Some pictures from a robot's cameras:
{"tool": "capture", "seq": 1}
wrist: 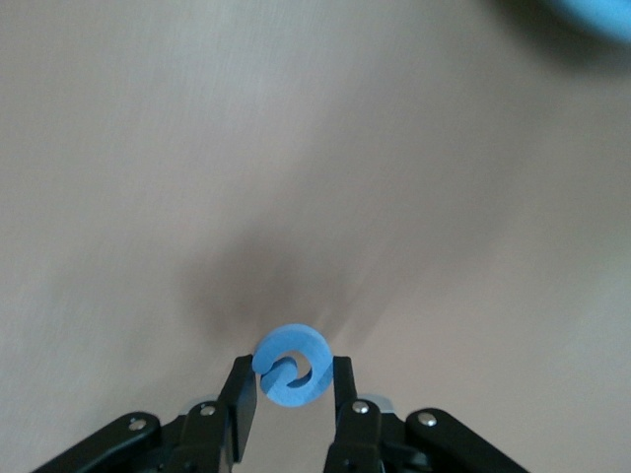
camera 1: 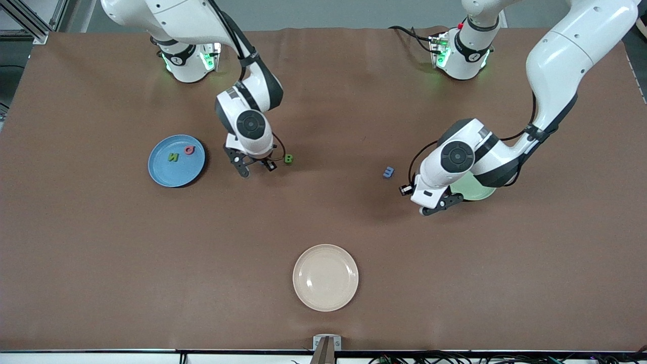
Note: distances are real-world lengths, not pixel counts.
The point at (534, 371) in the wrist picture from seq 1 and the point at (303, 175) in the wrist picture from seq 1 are seventeen centimetres apart.
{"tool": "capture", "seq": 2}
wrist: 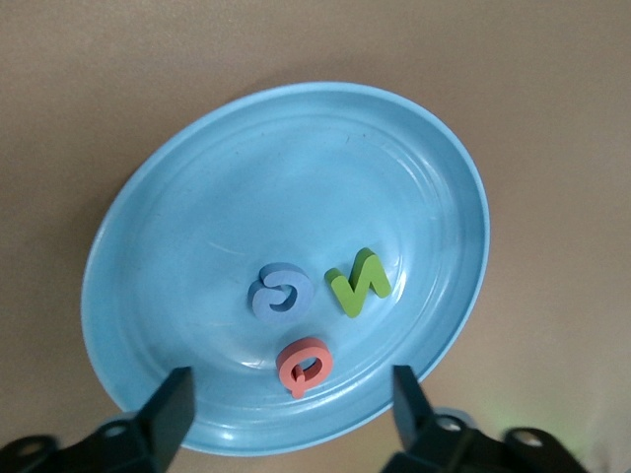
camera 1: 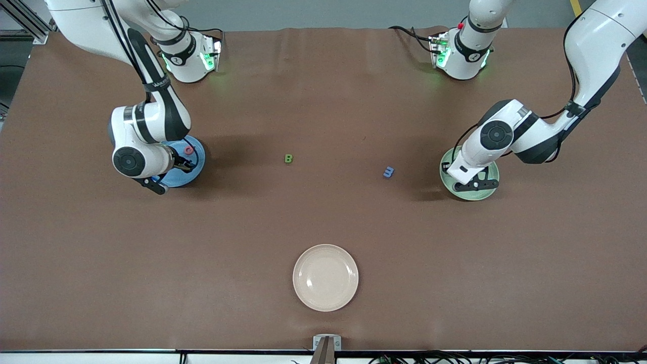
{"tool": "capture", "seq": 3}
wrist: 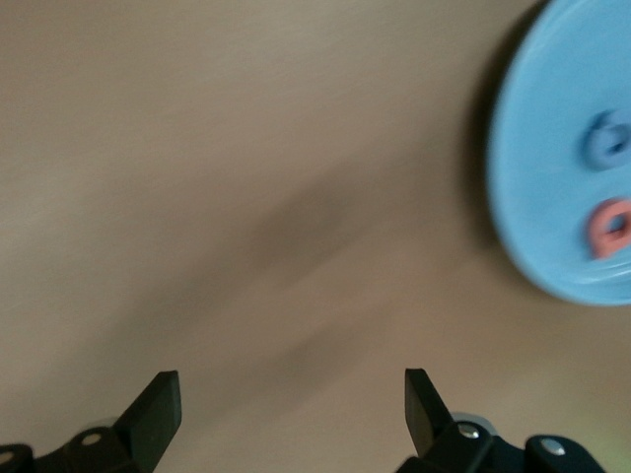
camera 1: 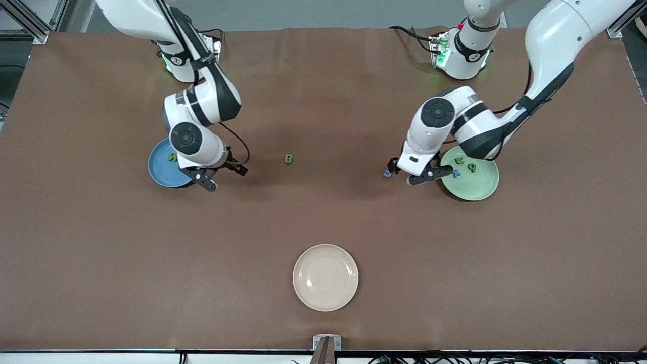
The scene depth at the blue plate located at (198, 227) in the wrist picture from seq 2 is seventeen centimetres.
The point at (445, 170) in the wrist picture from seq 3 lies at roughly twenty-one centimetres from the camera.
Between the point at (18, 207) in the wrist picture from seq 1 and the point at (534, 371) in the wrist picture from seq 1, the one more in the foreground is the point at (18, 207) in the wrist picture from seq 1.
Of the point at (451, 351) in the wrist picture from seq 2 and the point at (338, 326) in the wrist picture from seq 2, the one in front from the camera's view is the point at (338, 326) in the wrist picture from seq 2.
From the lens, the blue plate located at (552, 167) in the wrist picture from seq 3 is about twenty-two centimetres away.
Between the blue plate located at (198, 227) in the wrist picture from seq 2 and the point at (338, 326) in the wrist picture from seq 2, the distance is ten centimetres.
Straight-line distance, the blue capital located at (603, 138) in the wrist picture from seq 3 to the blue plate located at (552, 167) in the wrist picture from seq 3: three centimetres.
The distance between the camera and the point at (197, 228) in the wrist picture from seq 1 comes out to sixteen centimetres.
